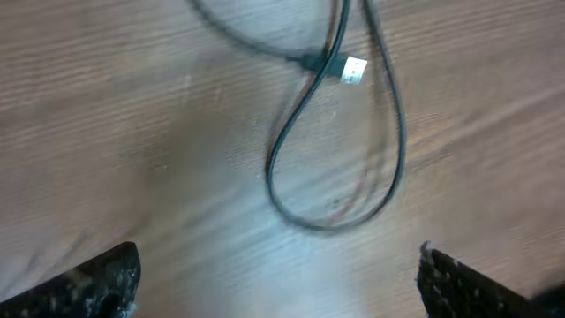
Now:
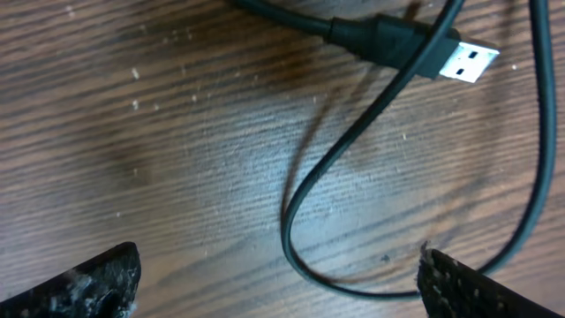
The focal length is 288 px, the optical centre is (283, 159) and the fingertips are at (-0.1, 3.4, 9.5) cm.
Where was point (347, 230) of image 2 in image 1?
[309, 178]
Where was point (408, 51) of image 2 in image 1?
[324, 63]
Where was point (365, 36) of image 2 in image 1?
[302, 59]
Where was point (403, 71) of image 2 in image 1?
[319, 74]
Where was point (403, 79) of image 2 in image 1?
[320, 78]
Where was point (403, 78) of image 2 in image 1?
[320, 77]
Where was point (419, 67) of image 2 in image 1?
[327, 70]
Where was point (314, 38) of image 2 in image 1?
[280, 59]
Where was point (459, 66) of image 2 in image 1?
[351, 69]
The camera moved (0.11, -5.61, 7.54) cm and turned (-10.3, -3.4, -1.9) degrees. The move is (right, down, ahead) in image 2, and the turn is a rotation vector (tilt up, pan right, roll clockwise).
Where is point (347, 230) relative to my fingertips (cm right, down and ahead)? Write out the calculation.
In image 1: (309, 178)
Lens distortion: small
Corrected for the turn = (309, 178) rotated by (10.3, 3.4, 1.9) degrees = (327, 127)
Shift in y = 127 - 230 = -103 px
Pixels from centre = 127 - 159 = -32 px
Depth = (focal length × move down - pixels from centre × move ahead) / shift = (288 × (-5.61) - (-32) × 7.54) / (-103) = (-1615.68 - (-241.28)) / (-103) = -1374.4 / (-103) = 13.3 cm
Right of the camera = (x - centre x) × depth / focal length = (347 - 283) × 13.3 / 288 = 3.0 cm
Down from the camera = (y - centre y) × depth / focal length = (230 - 159) × 13.3 / 288 = 3.3 cm
From the fingertips = (right, down, depth) - fingertips = (3.0, 3.3, 13.3) - (-0.1, 3.4, 9.5) = (3.1, -0.1, 3.8) cm
Between the fingers? no
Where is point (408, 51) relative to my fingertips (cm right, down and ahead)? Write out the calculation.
In image 1: (324, 63)
Lens distortion: small
Corrected for the turn = (324, 63) rotated by (10.3, 3.4, 1.9) degrees = (350, 1)
Shift in x = 350 - 408 = -58 px
Pixels from centre = 350 - 283 = 67 px
Depth = (focal length × move right - pixels from centre × move ahead) / shift = (288 × 0.11 - 67 × 7.54) / (-58) = (31.68 - 505.18) / (-58) = -473.5 / (-58) = 8.2 cm
Right of the camera = (x - centre x) × depth / focal length = (408 - 283) × 8.2 / 288 = 3.6 cm
Down from the camera = (y - centre y) × depth / focal length = (51 - 159) × 8.2 / 288 = -3.1 cm
From the fingertips = (right, down, depth) - fingertips = (3.6, -3.1, 8.2) - (-0.1, 3.4, 9.5) = (3.7, -6.5, -1.3) cm
Between the fingers? no
